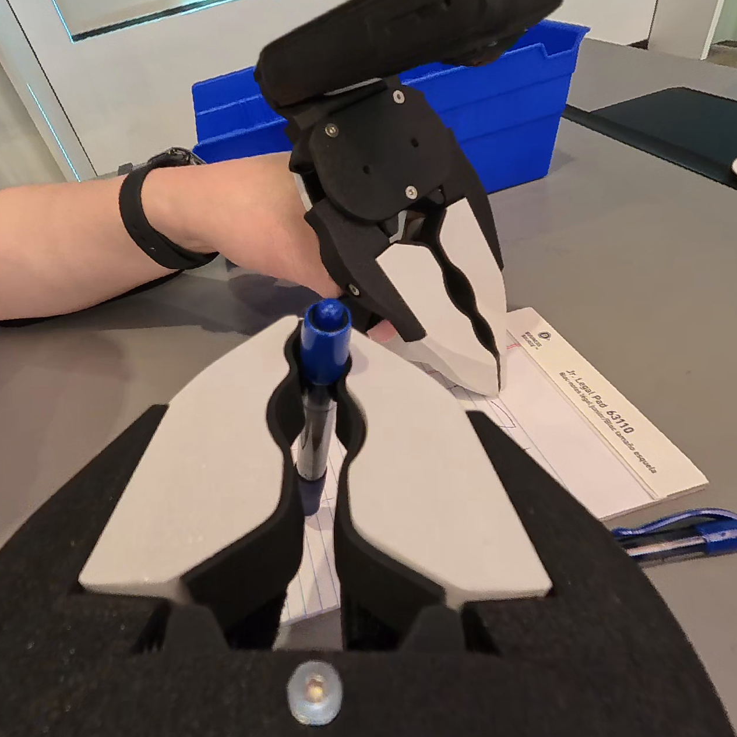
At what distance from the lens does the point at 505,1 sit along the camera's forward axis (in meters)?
0.125

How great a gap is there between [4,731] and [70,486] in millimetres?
35

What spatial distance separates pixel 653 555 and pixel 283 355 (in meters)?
0.157

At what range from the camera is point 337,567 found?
0.076 meters

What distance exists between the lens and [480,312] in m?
0.226

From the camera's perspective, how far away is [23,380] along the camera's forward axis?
30.7 cm

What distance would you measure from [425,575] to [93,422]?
270mm

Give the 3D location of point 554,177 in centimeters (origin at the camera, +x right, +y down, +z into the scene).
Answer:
(15.0, -15.8, 40.8)

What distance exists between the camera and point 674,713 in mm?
55

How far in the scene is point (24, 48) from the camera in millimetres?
1987

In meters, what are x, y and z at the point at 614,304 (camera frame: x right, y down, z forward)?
(0.138, -0.037, 0.285)

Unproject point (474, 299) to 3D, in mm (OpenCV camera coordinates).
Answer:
(48, -32, 226)

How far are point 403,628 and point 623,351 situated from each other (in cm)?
22.9

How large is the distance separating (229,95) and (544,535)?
1.701 feet

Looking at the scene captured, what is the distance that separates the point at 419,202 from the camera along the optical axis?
8.77 inches

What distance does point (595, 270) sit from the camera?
1.015ft

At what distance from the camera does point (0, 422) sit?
0.281 metres
